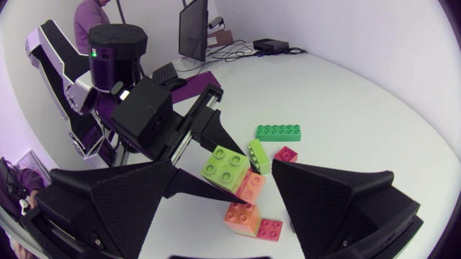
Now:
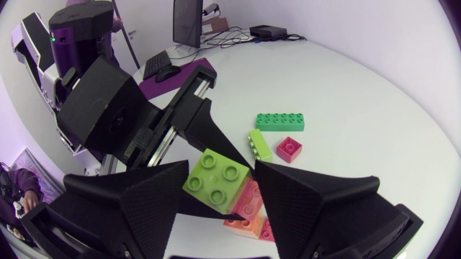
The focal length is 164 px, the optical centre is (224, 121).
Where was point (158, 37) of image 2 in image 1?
[163, 49]
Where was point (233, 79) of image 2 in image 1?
[236, 92]
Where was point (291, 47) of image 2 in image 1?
[292, 60]
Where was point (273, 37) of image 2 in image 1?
[275, 51]
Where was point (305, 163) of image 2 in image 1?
hidden
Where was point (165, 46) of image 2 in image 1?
[171, 58]
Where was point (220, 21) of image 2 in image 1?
[225, 34]
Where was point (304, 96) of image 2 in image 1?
[302, 108]
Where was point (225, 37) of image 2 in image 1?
[230, 51]
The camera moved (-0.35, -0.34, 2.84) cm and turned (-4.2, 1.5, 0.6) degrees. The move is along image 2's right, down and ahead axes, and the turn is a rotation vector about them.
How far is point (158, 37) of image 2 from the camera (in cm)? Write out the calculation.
In image 1: (163, 49)
Lens distortion: too large to triangulate
Estimated depth ≈ 212.0 cm
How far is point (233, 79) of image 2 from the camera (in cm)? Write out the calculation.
In image 1: (236, 92)
Lens distortion: small
With the camera's turn undone = (236, 92) rotated by (4.2, -1.5, -0.6) degrees = (231, 79)
Shift in x = 231 - 233 = -2 px, too small to triangulate
Estimated depth ≈ 51.5 cm
